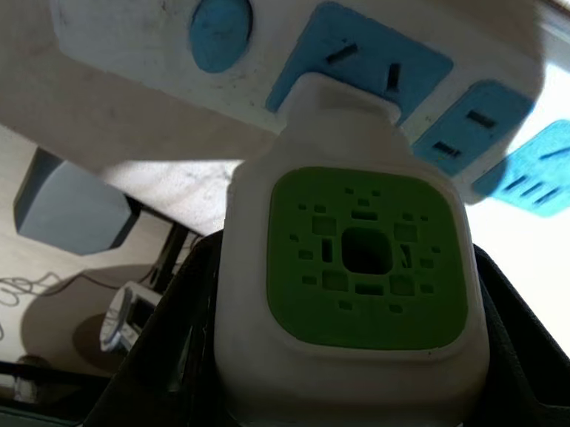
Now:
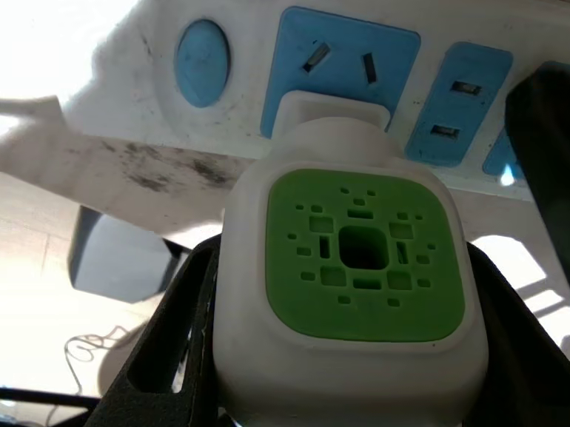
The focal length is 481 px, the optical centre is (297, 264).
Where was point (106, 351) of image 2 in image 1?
[34, 296]
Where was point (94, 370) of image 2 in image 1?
[18, 315]
